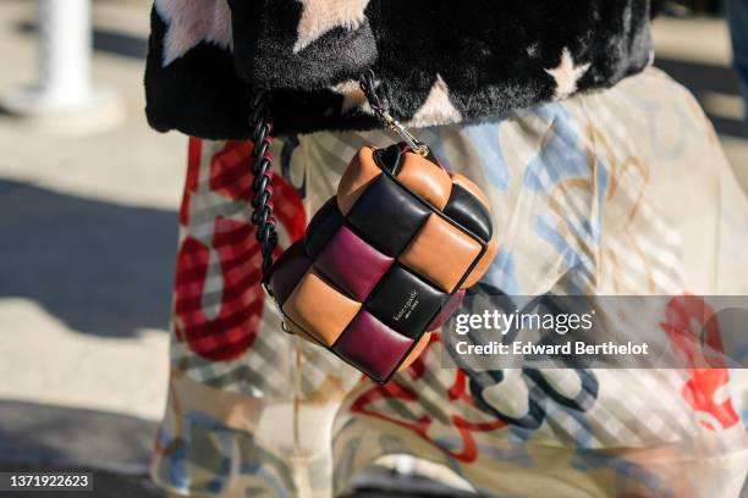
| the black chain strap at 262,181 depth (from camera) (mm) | 1458 |
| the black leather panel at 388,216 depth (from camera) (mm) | 1396 |
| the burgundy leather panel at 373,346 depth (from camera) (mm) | 1419 |
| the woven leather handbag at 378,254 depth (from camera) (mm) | 1409 |
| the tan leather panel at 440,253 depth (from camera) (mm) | 1403 |
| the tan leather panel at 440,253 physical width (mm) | 52 |
